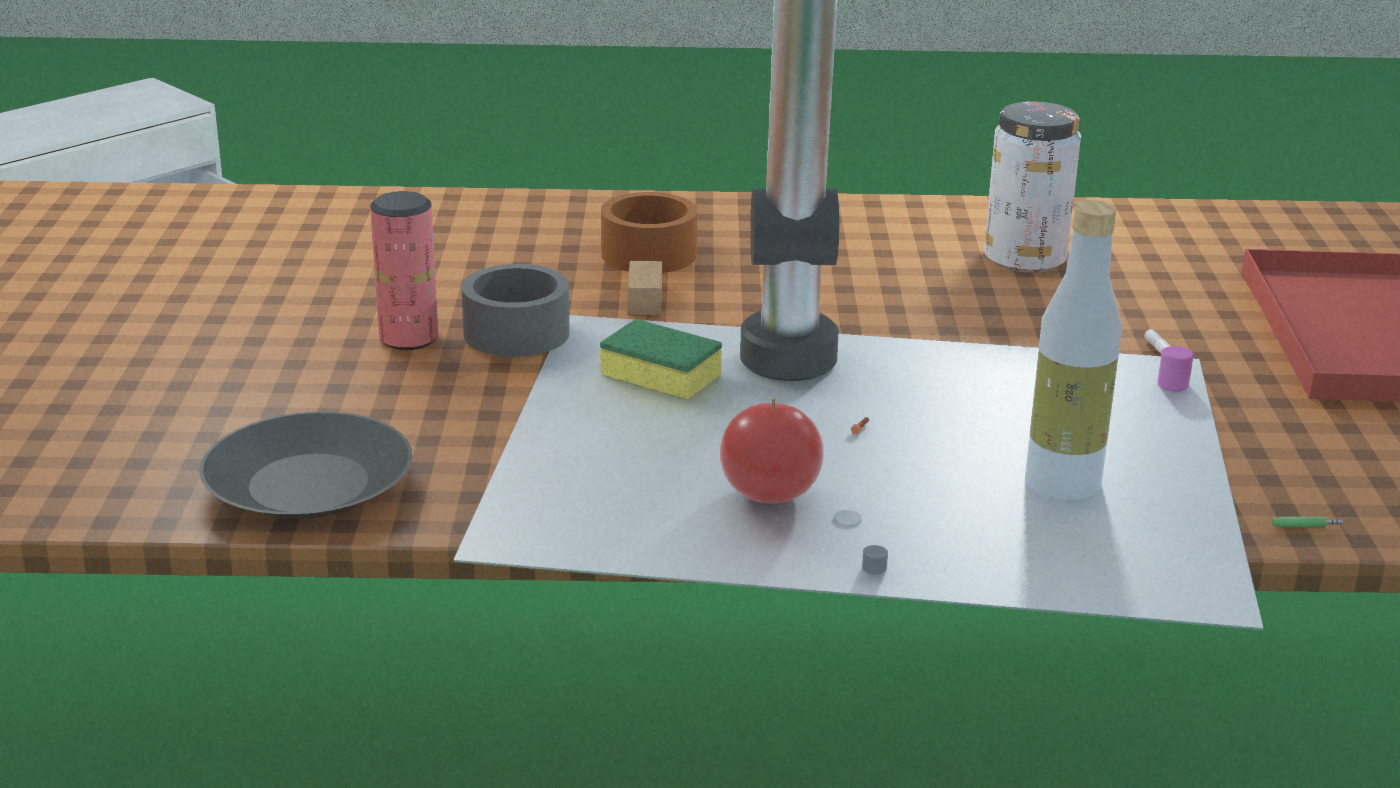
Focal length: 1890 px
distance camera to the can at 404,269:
1.65 m
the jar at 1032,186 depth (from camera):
1.82 m
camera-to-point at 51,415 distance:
1.57 m
